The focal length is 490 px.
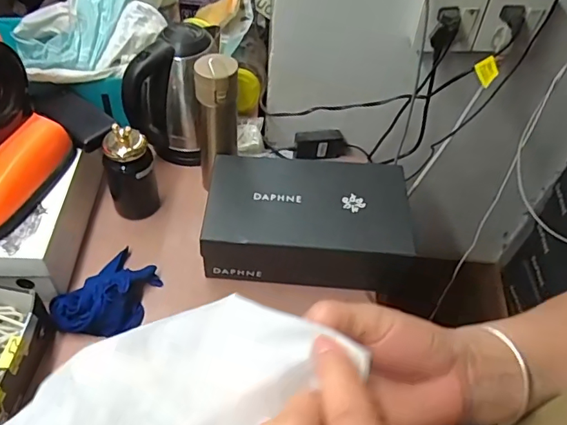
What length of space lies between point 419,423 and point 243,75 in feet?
2.58

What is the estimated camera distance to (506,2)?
2.384 ft

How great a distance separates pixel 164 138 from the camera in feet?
2.81

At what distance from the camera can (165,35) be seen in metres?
0.79

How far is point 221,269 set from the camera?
72.6 cm

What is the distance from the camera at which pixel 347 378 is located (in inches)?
7.83

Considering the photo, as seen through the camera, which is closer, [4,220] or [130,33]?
[4,220]

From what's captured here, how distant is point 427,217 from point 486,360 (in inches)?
32.40

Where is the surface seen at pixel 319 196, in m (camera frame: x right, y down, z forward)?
(0.052, -0.023, 0.740)

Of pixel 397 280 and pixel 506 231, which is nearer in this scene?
pixel 397 280

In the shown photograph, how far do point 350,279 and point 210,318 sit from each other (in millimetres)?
487

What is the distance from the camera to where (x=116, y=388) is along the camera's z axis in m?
0.27

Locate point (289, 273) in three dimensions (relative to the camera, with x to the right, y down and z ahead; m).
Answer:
(0.007, 0.092, 0.732)

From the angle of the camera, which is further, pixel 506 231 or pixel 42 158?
pixel 506 231

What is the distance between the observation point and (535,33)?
2.512 feet

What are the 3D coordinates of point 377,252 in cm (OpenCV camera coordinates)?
(12.6, 5.6, 68.2)

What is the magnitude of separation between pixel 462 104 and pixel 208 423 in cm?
70.8

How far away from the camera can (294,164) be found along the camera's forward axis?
771mm

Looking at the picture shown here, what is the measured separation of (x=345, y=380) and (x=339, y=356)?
1.3 cm

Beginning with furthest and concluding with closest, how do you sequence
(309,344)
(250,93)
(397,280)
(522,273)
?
(522,273) > (250,93) > (397,280) > (309,344)

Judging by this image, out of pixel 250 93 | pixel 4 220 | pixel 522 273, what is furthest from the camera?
pixel 522 273

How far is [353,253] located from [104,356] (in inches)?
17.28

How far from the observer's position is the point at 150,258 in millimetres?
814
